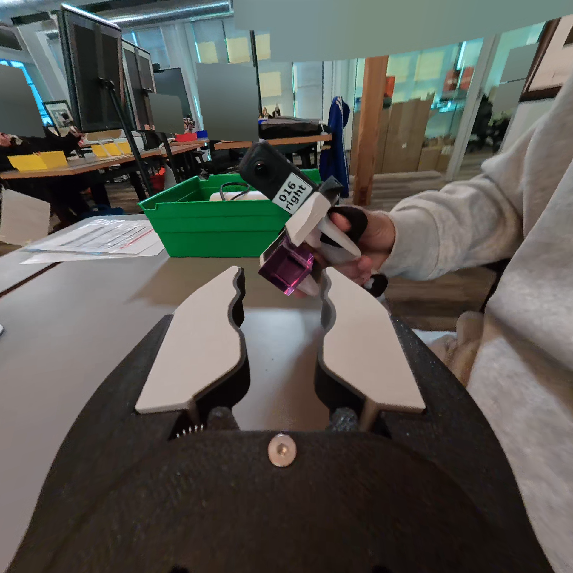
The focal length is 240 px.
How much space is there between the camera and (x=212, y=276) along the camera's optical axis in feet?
1.24

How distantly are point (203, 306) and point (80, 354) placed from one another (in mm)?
267

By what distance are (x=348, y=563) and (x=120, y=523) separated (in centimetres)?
3.8

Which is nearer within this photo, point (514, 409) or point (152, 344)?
point (152, 344)

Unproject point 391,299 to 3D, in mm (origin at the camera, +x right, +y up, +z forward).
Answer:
(610, -77, 1398)

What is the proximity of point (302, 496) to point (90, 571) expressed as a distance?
0.03 meters

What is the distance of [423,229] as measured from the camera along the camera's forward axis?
26.8 centimetres

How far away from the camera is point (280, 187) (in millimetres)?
267

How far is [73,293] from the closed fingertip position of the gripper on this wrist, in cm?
39.6

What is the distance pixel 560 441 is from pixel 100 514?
236mm

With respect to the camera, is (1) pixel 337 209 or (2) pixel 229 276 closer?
(2) pixel 229 276

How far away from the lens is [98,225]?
2.072 ft

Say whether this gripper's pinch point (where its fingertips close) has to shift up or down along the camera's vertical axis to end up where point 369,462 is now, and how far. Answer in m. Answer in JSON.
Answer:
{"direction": "down", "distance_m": 0.045}

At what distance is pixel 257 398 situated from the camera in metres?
0.21

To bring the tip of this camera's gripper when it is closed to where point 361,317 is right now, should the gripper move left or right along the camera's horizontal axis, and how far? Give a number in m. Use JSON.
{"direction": "right", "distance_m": 0.030}

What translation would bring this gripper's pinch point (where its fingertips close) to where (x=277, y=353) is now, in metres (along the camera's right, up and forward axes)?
(-0.007, -0.078, 0.101)

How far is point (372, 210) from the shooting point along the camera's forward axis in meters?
2.73

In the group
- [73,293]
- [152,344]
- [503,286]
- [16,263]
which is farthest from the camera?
[16,263]

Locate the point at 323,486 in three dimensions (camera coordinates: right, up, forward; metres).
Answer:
(0.007, -0.037, 0.045)

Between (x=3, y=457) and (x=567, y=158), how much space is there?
1.651ft

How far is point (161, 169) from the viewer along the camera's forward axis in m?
3.80

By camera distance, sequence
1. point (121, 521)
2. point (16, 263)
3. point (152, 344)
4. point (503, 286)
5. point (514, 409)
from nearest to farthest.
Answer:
point (121, 521), point (152, 344), point (514, 409), point (503, 286), point (16, 263)

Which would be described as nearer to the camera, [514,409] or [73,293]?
[514,409]

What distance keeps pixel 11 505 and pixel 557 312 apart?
38.7 centimetres

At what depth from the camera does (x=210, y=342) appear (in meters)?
0.08

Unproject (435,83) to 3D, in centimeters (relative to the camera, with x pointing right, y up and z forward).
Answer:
(268.5, 365.6, 432.1)

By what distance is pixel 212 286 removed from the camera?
4.29 inches
